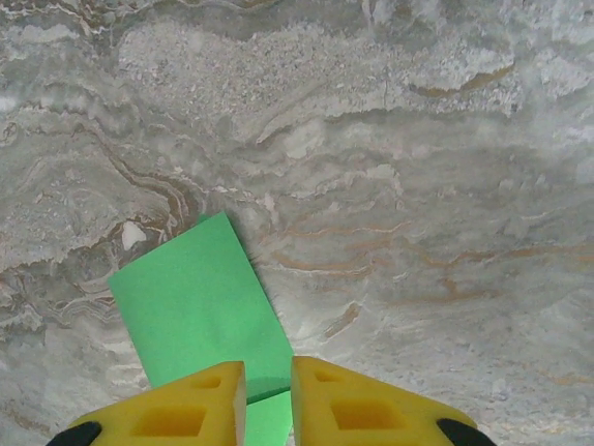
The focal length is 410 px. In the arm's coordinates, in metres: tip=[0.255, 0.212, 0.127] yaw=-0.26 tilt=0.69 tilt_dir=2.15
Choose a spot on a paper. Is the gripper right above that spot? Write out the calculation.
Paper: at (192, 302)
Going straight down, the gripper lands at: (391, 299)
Offset right in the image ≈ -0.109 m
Offset up in the image ≈ -0.008 m
Image right, in the arm's axes = (cos(yaw), sin(yaw)) = (cos(-0.26), sin(-0.26)) = (0.966, -0.257)
Image up, in the arm's axes = (-sin(yaw), cos(yaw)) = (0.257, 0.966)
Move = offset right × image right + offset up × image up = -0.109 × (0.966, -0.257) + (-0.008) × (0.257, 0.966) = (-0.107, 0.020) m
Goal = tip + move = (0.255, 0.212) + (-0.107, 0.020) = (0.148, 0.232) m
Distance to move = √((-0.107)² + 0.020²) = 0.109 m
Lined up (within 0.02 m)? 0.109 ≥ 0.02, so no
